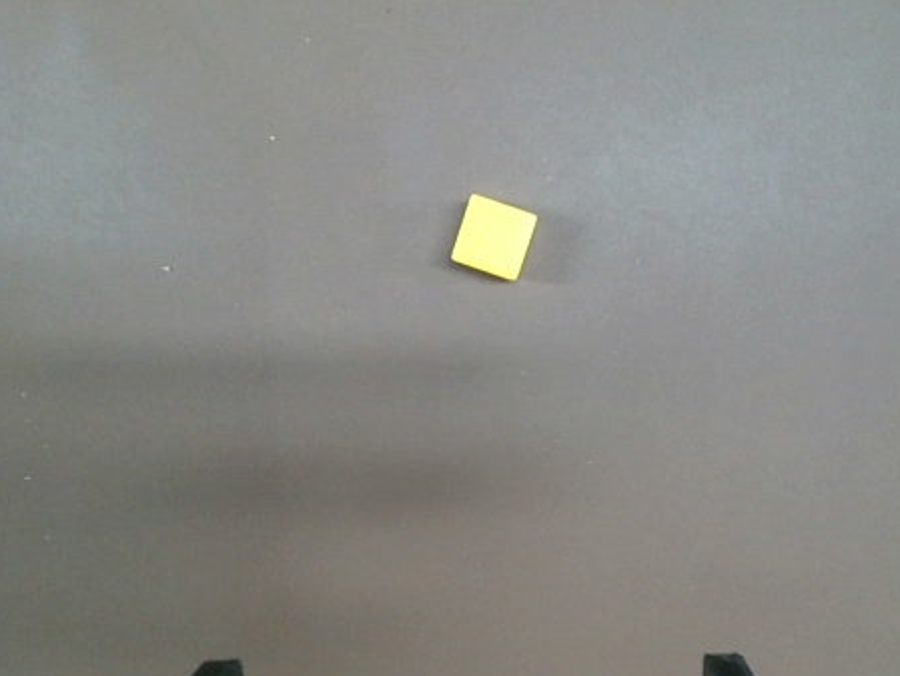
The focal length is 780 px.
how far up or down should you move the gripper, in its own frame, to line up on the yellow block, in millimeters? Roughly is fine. Up by 125 millimeters.
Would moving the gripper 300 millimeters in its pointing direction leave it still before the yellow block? Yes.
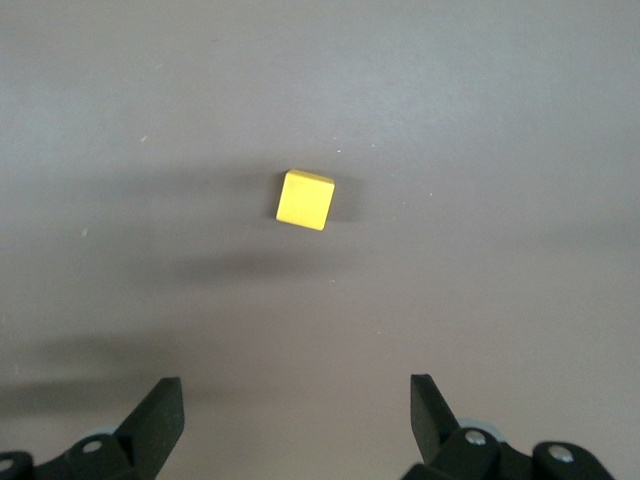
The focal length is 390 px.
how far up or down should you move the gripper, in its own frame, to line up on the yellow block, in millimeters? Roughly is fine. Up by 82 millimeters.
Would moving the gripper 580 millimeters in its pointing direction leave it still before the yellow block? No.
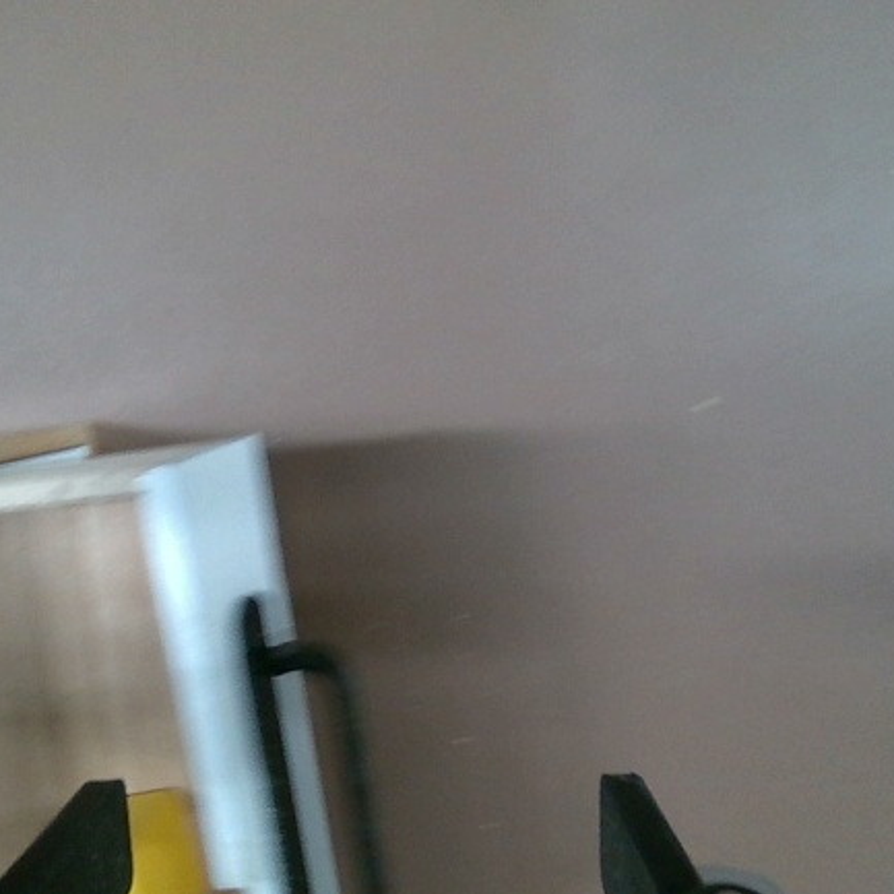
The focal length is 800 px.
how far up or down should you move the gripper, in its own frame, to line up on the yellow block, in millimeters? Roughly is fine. Down by 121 millimeters.
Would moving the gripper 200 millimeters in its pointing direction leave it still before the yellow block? No.
